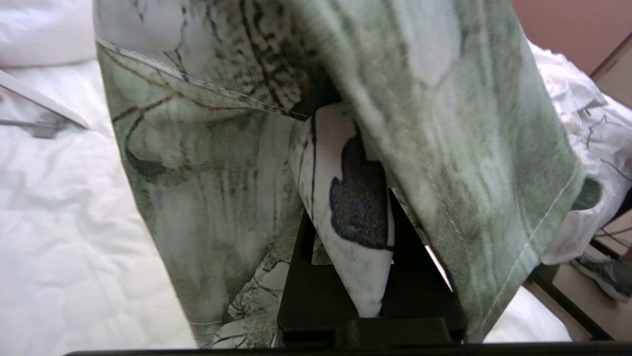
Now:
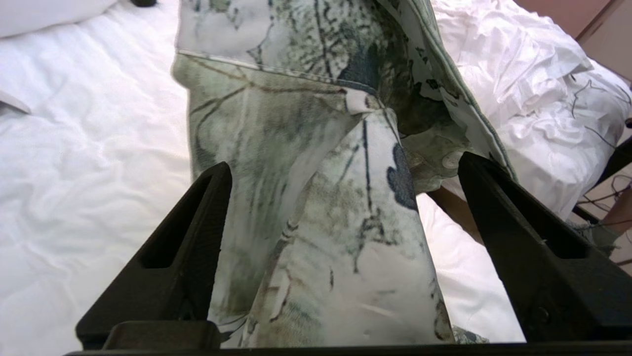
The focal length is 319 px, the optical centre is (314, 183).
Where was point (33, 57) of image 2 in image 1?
[92, 79]
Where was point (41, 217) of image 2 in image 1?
[96, 219]
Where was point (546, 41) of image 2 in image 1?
[559, 77]
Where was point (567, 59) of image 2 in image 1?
[581, 94]
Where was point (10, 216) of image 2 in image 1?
[70, 217]
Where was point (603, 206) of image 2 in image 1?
[623, 241]
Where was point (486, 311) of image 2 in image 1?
[504, 331]
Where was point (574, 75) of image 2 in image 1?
[589, 110]
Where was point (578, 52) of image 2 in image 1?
[592, 88]
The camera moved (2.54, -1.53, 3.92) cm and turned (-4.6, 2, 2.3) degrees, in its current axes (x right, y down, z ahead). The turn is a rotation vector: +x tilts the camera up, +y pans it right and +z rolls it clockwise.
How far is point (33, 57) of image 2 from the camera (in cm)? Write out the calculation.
In image 1: (92, 79)
Lens distortion: small
Without the rotation = (92, 79) rotated by (4.6, -2, -2.3) degrees = (63, 57)
Shift in x = 63 - 33 = 30 px
Pixels from centre = 63 - 314 = -251 px
Depth = (focal length * move right - pixels from centre * move ahead) / shift = (319 * 2.54 - (-251) * 3.92) / 30 = (810.26 - (-983.92)) / 30 = 1794.18 / 30 = 59.8 cm
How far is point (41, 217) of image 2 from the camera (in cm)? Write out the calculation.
In image 1: (96, 219)
Lens distortion: small
Without the rotation = (96, 219) rotated by (4.6, -2, -2.3) degrees = (82, 203)
Shift in x = 82 - 41 = 41 px
Pixels from centre = 82 - 314 = -232 px
Depth = (focal length * move right - pixels from centre * move ahead) / shift = (319 * 2.54 - (-232) * 3.92) / 41 = (810.26 - (-909.44)) / 41 = 1719.7 / 41 = 41.9 cm
